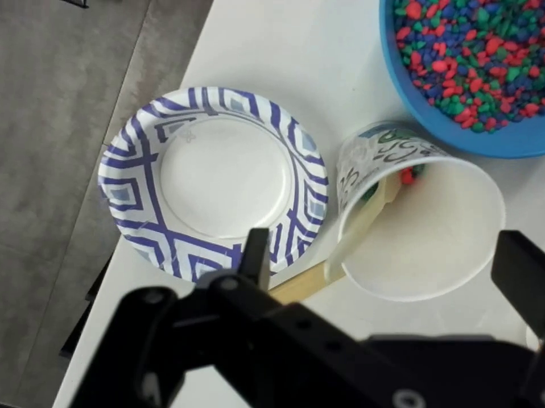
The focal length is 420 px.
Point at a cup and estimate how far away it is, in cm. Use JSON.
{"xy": [436, 239], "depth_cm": 26.9}
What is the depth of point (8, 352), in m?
1.52
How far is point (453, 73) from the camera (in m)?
0.25
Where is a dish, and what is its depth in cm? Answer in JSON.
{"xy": [226, 176], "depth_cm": 31.6}
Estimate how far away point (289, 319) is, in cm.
9.3
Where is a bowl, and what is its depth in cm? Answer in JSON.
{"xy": [511, 144], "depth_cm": 25.9}
